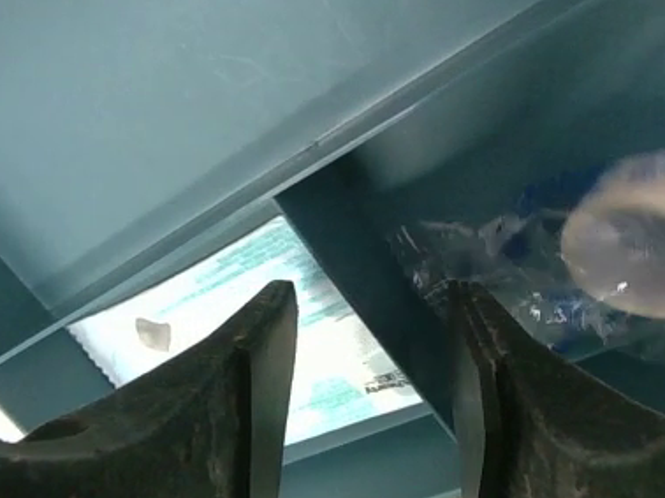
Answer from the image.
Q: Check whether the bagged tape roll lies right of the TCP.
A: yes
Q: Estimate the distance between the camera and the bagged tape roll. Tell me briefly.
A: Estimated at 11.8 cm.
